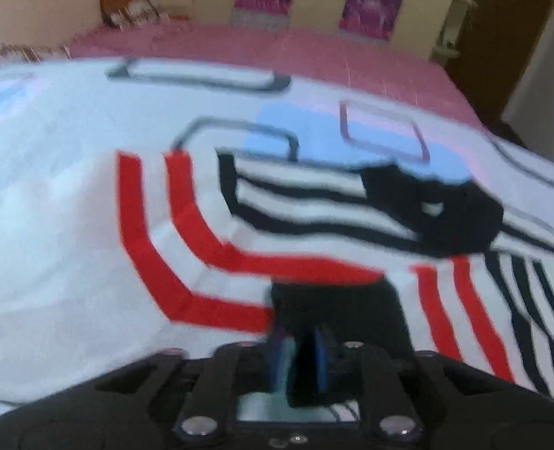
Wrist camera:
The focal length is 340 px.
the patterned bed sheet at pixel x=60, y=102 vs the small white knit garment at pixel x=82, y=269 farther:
patterned bed sheet
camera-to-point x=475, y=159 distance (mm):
364
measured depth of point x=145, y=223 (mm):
195
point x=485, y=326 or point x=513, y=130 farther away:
point x=513, y=130
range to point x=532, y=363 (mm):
162
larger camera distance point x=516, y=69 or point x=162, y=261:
point x=516, y=69
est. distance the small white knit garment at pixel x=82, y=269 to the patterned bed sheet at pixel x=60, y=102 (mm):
263
